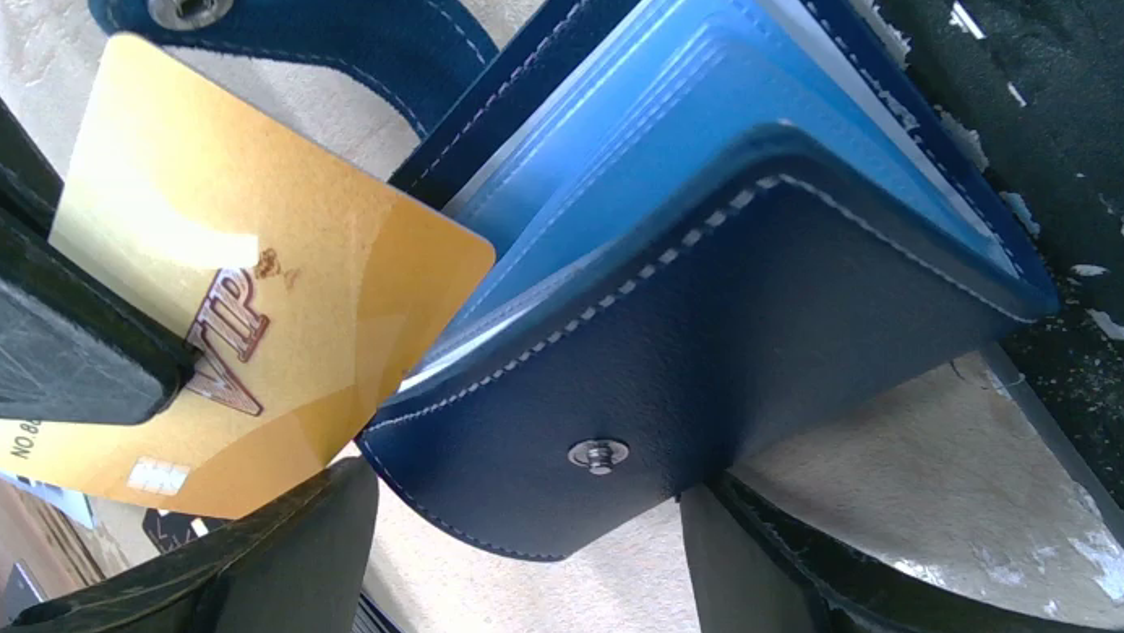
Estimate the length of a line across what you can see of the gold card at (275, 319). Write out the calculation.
True size: about 5.2 cm
Edges: (61, 251), (413, 364)
Size in pixels = sqrt((413 - 61)^2 + (364 - 251)^2) = 370 px
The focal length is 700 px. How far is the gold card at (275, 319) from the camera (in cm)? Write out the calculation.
Depth = focal length * true size / size in pixels = 700 * 5.2 / 370 = 9.8 cm
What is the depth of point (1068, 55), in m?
0.093
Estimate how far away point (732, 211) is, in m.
0.074
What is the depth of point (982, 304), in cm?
9.0
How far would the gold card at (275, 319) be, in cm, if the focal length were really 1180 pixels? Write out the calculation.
Depth = focal length * true size / size in pixels = 1180 * 5.2 / 370 = 16.6 cm
